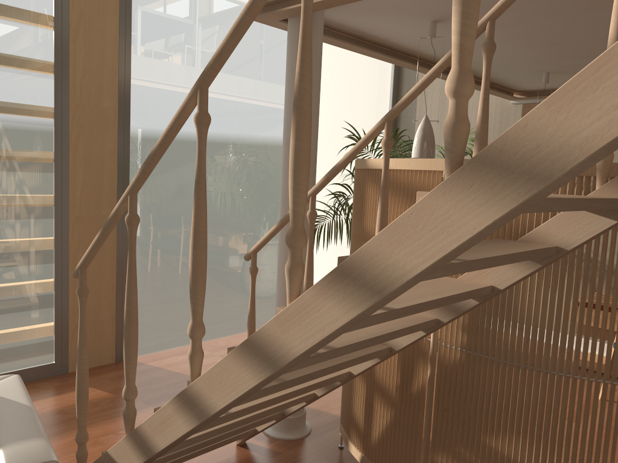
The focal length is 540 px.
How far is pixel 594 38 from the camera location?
333 centimetres

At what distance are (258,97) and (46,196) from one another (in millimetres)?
2091

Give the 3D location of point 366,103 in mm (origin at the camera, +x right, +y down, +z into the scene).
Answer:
(657, -1461, 6098)

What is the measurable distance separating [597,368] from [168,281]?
340cm

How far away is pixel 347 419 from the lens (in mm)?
2898

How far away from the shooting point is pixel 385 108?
250 inches

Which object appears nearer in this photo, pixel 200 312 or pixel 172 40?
pixel 200 312

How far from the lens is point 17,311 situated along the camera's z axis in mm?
3664

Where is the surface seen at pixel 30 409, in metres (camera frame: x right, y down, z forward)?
(-1.09, 0.70, 2.10)

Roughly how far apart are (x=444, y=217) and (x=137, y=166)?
3.59 meters

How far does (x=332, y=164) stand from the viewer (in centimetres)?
580

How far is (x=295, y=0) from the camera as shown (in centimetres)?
283

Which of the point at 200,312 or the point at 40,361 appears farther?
the point at 40,361

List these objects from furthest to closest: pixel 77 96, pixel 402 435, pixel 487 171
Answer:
1. pixel 77 96
2. pixel 402 435
3. pixel 487 171

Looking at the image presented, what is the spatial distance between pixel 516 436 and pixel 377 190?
4.00 ft

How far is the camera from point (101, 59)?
3.88m

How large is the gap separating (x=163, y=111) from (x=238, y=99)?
771 mm

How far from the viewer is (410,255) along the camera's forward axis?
41.9 inches

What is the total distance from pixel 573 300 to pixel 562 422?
0.46 meters

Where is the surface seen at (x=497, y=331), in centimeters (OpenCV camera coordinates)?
(74, 39, 209)

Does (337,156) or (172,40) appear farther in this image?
(337,156)

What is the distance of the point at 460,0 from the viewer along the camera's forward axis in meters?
0.97

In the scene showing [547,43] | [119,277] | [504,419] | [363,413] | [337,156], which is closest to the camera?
[504,419]
